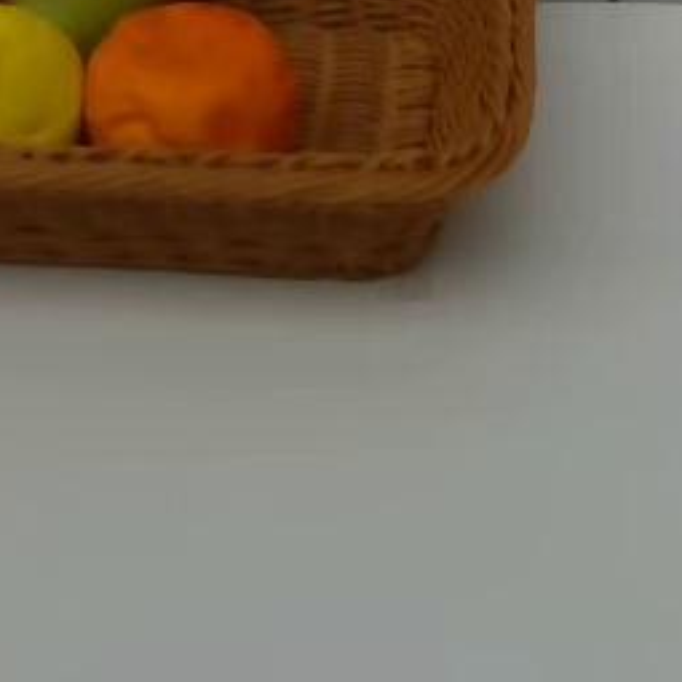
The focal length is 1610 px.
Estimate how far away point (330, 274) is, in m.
0.559
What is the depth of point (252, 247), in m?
0.545
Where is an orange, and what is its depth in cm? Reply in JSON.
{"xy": [185, 73], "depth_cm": 53.2}
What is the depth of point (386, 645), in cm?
45.5
